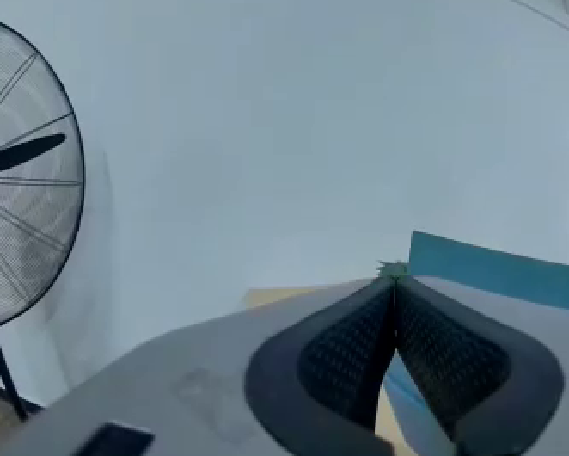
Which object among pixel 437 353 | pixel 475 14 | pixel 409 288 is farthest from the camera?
pixel 475 14

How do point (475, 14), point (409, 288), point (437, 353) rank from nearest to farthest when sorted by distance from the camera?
point (437, 353) < point (409, 288) < point (475, 14)

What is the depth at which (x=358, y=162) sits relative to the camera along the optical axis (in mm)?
806

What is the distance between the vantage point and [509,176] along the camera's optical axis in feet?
2.632

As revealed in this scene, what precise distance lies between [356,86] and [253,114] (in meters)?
0.354

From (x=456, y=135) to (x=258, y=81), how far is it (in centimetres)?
74.7

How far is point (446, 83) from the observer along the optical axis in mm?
743

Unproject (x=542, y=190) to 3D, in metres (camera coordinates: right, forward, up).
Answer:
(1.167, 0.811, 0.098)

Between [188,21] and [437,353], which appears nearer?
[437,353]

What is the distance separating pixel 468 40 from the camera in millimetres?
700

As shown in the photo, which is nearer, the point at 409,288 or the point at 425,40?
the point at 409,288

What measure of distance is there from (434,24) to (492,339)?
116.6 centimetres

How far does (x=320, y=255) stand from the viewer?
2.821 ft

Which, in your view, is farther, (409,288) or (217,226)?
(217,226)

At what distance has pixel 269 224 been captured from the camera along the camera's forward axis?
0.843 m

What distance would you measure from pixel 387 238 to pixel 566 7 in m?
2.023

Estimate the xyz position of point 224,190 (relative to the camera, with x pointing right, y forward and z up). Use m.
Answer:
(-0.184, 0.827, 0.109)

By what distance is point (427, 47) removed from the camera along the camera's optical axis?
720 millimetres

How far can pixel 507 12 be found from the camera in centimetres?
64.9

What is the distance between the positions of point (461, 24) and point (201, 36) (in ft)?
3.443

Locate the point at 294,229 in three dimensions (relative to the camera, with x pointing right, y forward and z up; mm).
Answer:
(31, 845, -6)

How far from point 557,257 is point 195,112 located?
5.648 feet

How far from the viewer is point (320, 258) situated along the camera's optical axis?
0.862 metres
